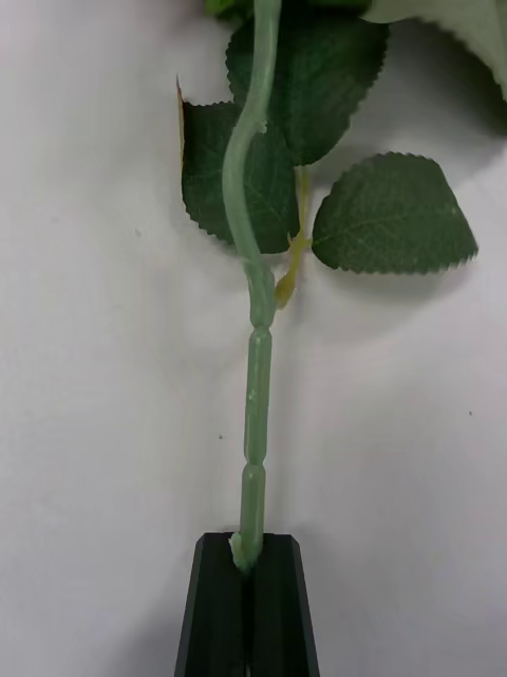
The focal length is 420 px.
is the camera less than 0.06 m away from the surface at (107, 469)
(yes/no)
No
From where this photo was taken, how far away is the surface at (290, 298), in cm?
Roughly 12.0 cm
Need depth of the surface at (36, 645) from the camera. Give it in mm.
Roughly 100 mm
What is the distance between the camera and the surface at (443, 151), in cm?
Roughly 13.4 cm
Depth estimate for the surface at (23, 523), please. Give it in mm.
Roughly 103 mm
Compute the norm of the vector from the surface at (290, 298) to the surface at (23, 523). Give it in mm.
Roughly 91 mm
